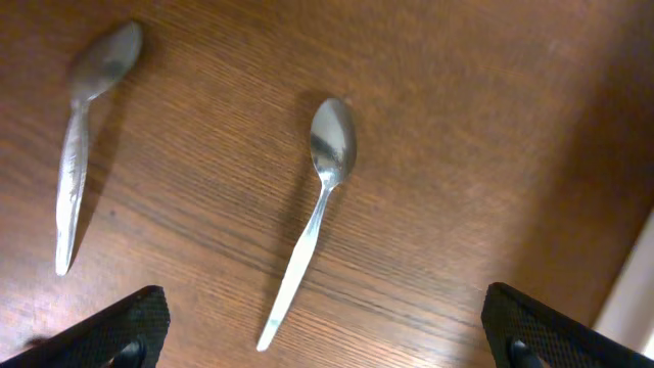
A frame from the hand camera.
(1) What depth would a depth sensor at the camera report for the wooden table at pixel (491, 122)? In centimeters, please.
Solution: approximately 17.3 cm
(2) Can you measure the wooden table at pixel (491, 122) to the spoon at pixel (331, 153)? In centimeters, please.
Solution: approximately 8.6 cm
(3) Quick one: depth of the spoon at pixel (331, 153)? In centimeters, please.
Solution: approximately 16.7 cm
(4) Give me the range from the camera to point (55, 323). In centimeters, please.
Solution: approximately 17.4 cm
